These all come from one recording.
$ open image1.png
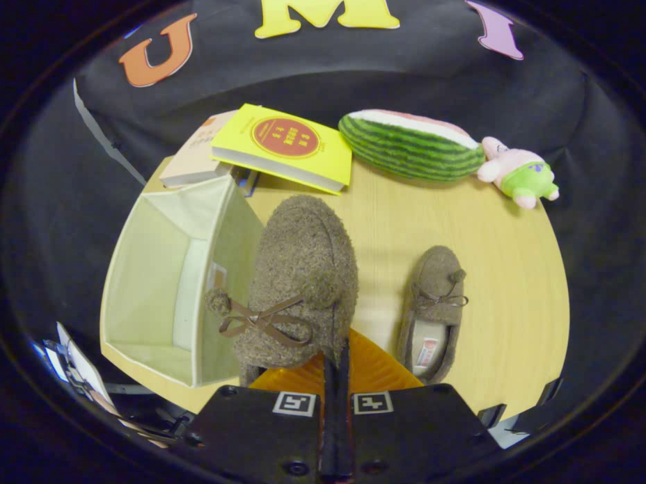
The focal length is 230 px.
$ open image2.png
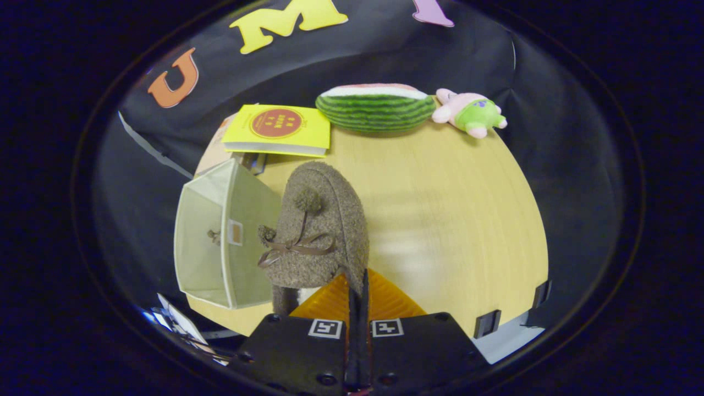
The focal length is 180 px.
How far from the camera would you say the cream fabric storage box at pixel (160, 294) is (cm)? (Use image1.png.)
32.2
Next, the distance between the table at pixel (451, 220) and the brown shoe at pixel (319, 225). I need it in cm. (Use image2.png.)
27.6
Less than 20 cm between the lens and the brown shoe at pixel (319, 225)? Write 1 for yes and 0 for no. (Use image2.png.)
1
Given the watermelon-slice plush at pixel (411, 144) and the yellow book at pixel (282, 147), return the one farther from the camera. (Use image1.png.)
yellow book
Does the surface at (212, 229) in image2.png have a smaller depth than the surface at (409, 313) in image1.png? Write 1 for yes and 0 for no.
0
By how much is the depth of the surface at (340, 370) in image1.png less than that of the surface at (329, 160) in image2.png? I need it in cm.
32.8
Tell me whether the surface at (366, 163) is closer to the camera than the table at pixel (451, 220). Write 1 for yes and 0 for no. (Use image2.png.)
0
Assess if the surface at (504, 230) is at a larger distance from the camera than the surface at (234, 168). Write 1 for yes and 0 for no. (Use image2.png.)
1
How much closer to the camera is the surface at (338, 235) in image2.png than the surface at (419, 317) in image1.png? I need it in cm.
10.2
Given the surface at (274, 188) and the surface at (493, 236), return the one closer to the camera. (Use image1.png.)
surface at (493, 236)
